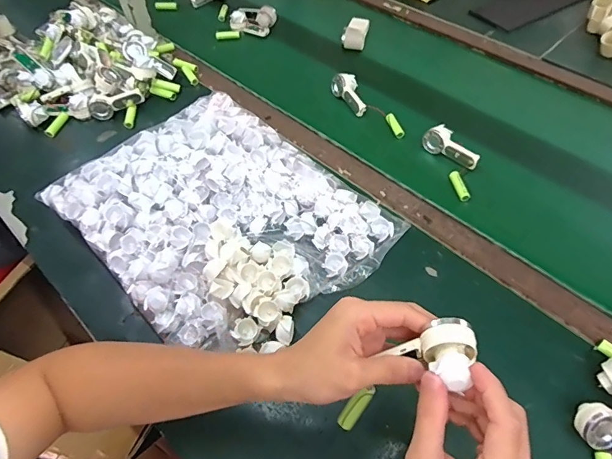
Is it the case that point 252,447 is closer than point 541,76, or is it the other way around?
point 252,447

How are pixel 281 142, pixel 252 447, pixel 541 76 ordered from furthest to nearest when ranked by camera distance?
pixel 541 76
pixel 281 142
pixel 252 447

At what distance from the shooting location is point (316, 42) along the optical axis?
2.933ft

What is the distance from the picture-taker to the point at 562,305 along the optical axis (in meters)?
0.502

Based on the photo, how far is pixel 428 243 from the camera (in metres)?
0.560

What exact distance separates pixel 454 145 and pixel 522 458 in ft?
1.620

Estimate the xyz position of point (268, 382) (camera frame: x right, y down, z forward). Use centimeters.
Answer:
(-2.9, 11.8, 32.5)

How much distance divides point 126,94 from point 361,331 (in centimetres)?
63.8

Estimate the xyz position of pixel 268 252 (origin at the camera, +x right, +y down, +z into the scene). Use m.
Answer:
(-0.049, 0.029, 0.541)

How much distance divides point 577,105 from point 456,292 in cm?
53.7

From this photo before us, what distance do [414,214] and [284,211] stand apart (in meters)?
0.186

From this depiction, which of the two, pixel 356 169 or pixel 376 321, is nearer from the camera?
pixel 376 321

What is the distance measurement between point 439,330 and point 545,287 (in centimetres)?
29.5

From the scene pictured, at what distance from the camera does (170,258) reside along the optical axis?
1.690 feet

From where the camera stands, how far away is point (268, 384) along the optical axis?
32.5 centimetres

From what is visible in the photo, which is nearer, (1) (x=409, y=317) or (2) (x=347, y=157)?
(1) (x=409, y=317)

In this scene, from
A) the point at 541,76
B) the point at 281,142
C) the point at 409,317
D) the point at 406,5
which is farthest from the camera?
the point at 406,5

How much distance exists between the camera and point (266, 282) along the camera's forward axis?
518 millimetres

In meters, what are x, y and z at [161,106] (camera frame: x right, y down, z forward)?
(-0.264, -0.226, 0.773)

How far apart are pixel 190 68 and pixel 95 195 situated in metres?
0.376

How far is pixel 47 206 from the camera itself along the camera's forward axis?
0.602 meters

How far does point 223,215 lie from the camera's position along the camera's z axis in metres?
0.577

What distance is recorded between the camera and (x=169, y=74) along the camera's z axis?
2.594ft
